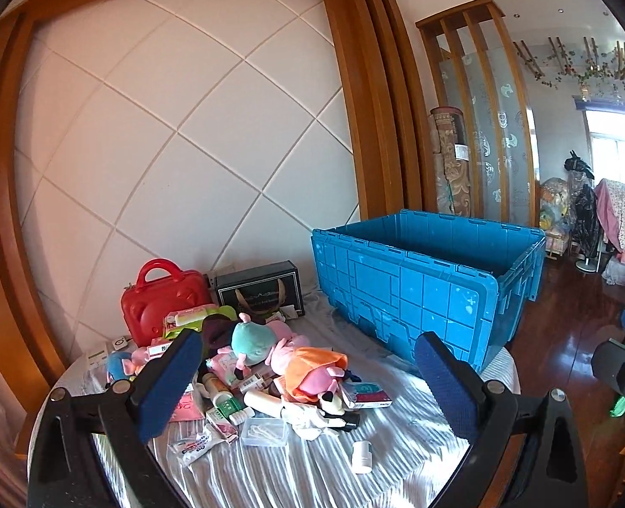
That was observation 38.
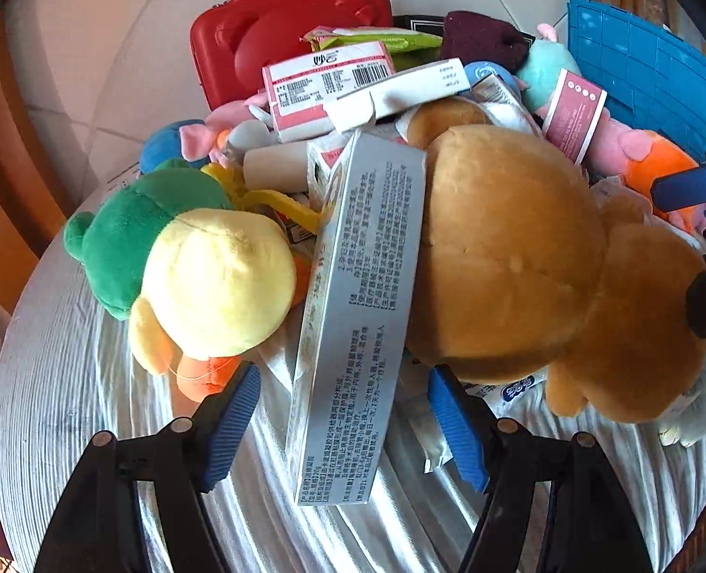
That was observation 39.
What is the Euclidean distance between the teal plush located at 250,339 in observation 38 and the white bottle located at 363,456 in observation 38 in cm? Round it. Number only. 34
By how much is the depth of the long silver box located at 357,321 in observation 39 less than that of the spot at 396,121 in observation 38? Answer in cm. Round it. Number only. 102
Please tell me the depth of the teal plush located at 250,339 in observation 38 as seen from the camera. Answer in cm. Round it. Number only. 55
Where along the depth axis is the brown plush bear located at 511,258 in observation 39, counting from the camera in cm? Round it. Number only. 9
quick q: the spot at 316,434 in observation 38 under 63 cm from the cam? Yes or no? yes
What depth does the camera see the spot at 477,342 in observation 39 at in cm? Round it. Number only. 10
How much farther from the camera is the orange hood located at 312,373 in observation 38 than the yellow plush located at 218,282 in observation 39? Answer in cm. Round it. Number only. 36
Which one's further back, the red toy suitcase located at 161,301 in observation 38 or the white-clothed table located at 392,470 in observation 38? red toy suitcase
